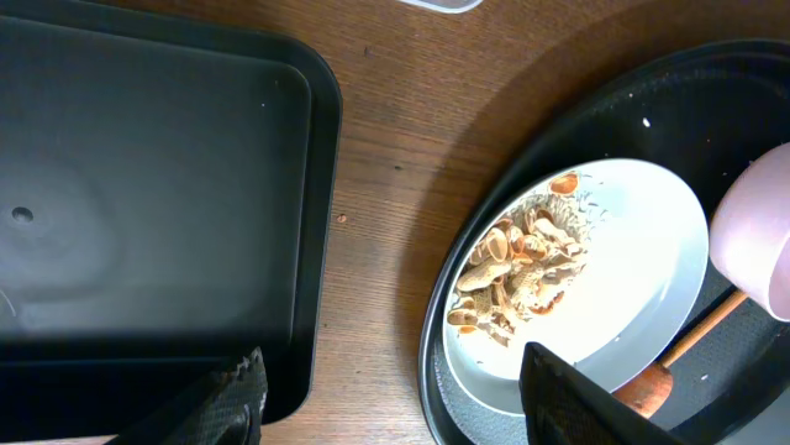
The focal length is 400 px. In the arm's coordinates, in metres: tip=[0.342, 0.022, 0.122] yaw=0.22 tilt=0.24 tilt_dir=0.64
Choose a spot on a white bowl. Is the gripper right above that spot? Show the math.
White bowl: at (612, 323)
Where the gripper would land: (342, 200)
Offset right in the picture ≈ 0.194 m
Offset up in the picture ≈ -0.105 m
Picture right, in the arm's axes = (cos(yaw), sin(yaw)) = (cos(0.22), sin(0.22)) = (0.976, 0.218)
Picture up, in the arm's axes = (-sin(yaw), cos(yaw)) = (-0.218, 0.976)
Move = offset right × picture right + offset up × picture up = 0.194 × (0.976, 0.218) + (-0.105) × (-0.218, 0.976) = (0.212, -0.060) m
Target = tip + move = (0.342, 0.022) + (0.212, -0.060) = (0.554, -0.038) m
Distance to move = √(0.212² + (-0.060)²) = 0.220 m
Lined up (within 0.02 m)? 0.220 ≥ 0.02, so no
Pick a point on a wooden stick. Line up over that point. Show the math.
Wooden stick: at (681, 347)
Where the gripper would land: (342, 200)
Offset right in the picture ≈ 0.266 m
Offset up in the picture ≈ -0.138 m
Picture right, in the arm's axes = (cos(yaw), sin(yaw)) = (cos(0.22), sin(0.22)) = (0.976, 0.218)
Picture up, in the arm's axes = (-sin(yaw), cos(yaw)) = (-0.218, 0.976)
Move = offset right × picture right + offset up × picture up = 0.266 × (0.976, 0.218) + (-0.138) × (-0.218, 0.976) = (0.290, -0.077) m
Target = tip + move = (0.342, 0.022) + (0.290, -0.077) = (0.632, -0.055) m
Distance to move = √(0.290² + (-0.077)²) = 0.300 m
Lined up to begin with (within 0.02 m)? 0.300 ≥ 0.02, so no
